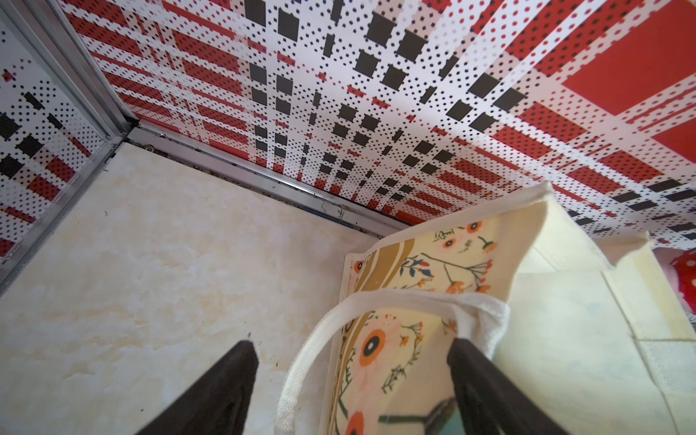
Figure out the distance from the fingertips to the white handle. In cm, please. Round it.
about 7 cm
